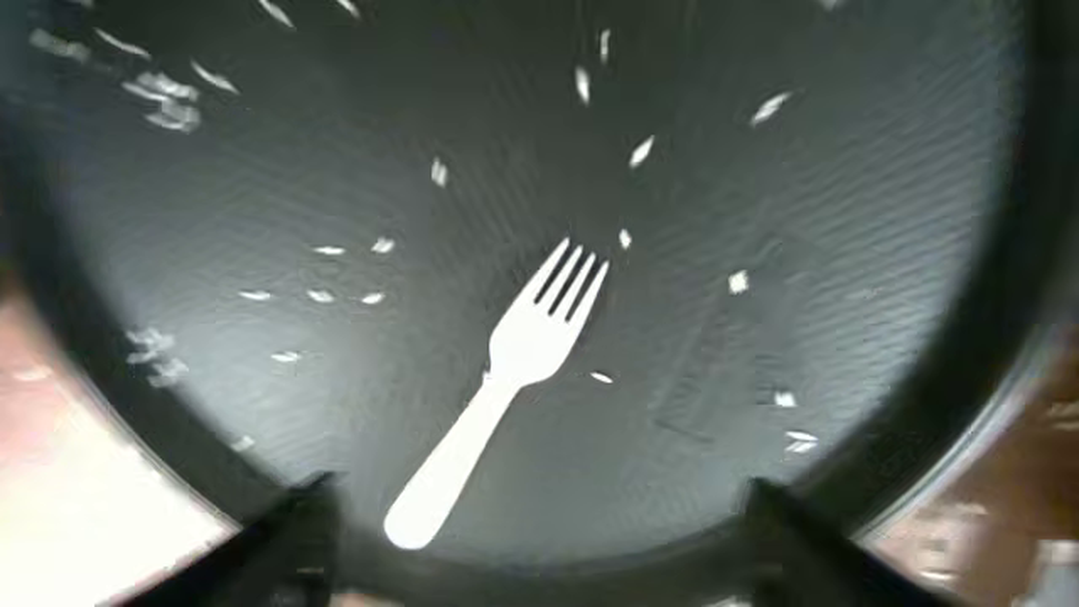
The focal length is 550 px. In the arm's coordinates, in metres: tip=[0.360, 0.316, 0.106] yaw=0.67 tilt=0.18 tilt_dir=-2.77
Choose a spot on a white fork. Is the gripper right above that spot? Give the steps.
White fork: pixel (536, 329)
Where the gripper would land: (590, 288)
Error right in the picture ≈ -0.019 m
Error up in the picture ≈ -0.016 m
Picture right, in the arm's axes = (cos(yaw), sin(yaw)) = (cos(0.67), sin(0.67)) = (0.784, 0.621)
Picture up, in the arm's axes = (-sin(yaw), cos(yaw)) = (-0.621, 0.784)
Move = error right * picture right + error up * picture up = -0.019 * (0.784, 0.621) + (-0.016) * (-0.621, 0.784) = (-0.005, -0.024) m
Target = tip + move = (0.360, 0.316) + (-0.005, -0.024) = (0.355, 0.292) m
Length of the move = sqrt((-0.005)^2 + (-0.024)^2) = 0.025 m
Lined up (within 0.02 m)? 0.025 >= 0.02, so no
